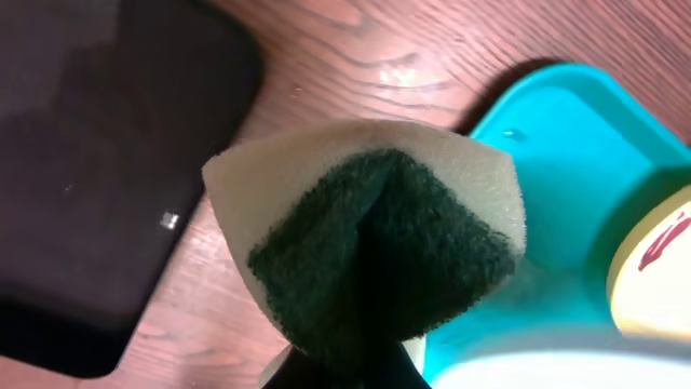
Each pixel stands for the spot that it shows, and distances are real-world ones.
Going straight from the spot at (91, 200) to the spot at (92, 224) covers 1.9 cm.
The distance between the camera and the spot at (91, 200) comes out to 23.4 cm.
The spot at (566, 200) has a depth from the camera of 25.6 cm.
